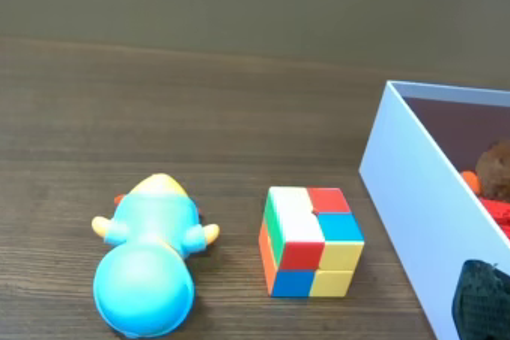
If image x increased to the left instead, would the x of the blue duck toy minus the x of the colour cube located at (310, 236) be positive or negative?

Positive

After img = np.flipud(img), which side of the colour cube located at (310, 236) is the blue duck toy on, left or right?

Left

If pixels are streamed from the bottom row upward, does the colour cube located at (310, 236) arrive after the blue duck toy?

Yes

